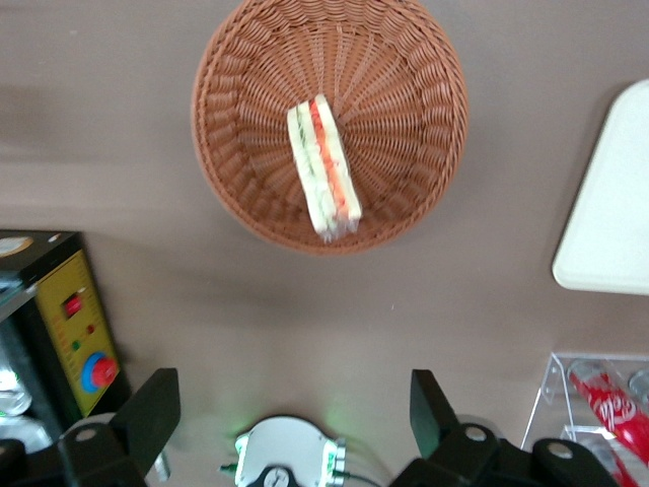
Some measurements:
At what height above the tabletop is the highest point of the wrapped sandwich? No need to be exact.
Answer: ~13 cm
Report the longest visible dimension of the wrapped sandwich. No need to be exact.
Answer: ~15 cm
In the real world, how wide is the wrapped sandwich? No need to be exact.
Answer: ~5 cm
